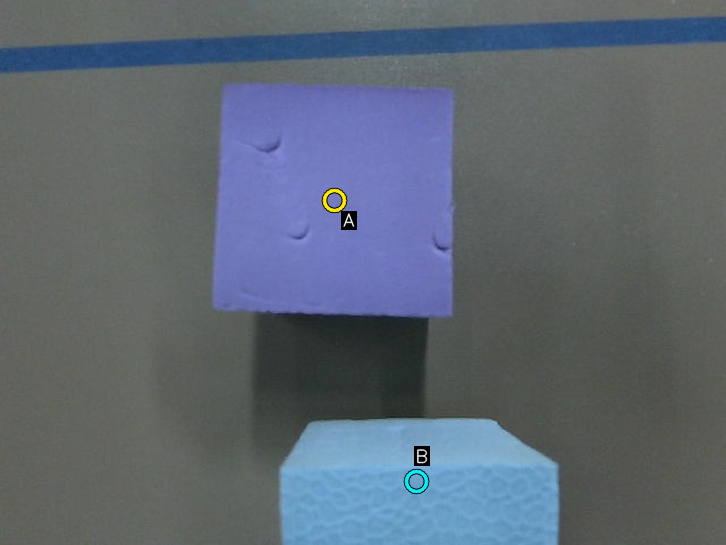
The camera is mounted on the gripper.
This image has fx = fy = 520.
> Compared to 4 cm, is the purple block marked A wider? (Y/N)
Y.
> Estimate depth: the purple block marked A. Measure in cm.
13.6 cm from the camera.
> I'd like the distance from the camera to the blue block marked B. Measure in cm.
The camera is 10.8 cm from the blue block marked B.
